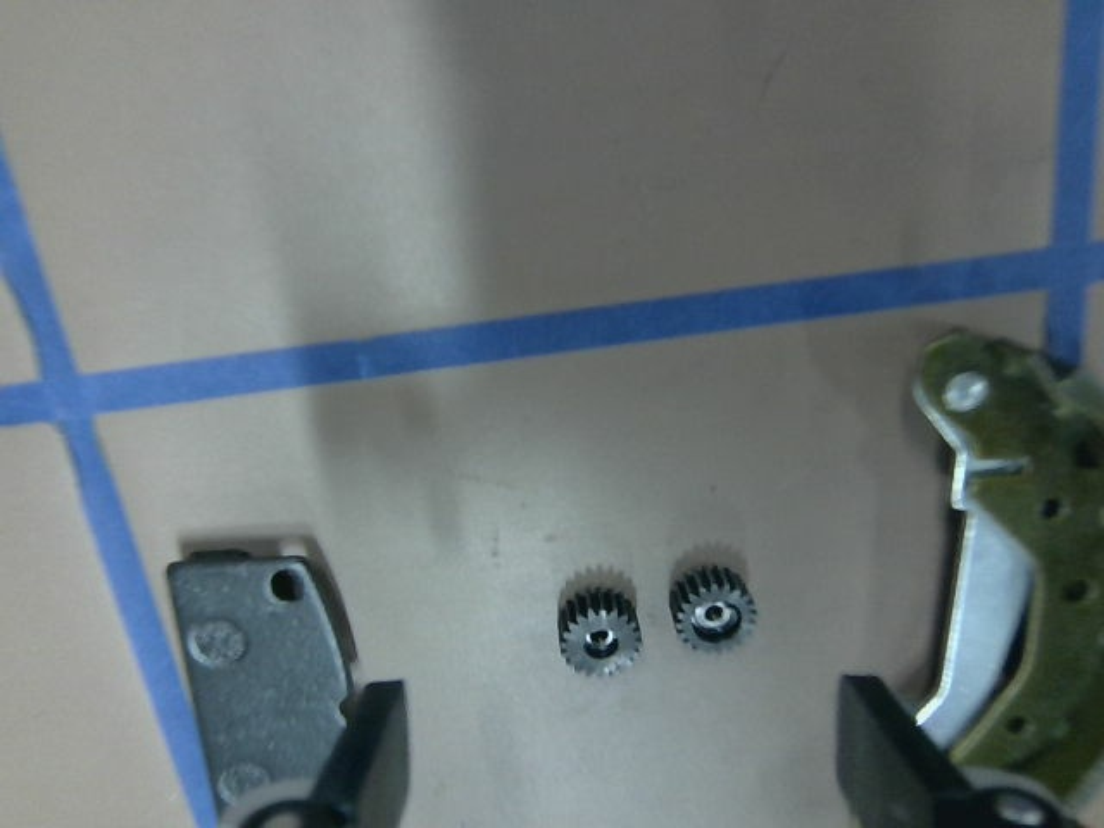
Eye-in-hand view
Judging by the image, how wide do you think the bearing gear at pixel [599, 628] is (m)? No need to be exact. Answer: Around 0.02 meters across.
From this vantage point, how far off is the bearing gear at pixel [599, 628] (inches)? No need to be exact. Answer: It's about 8 inches away.
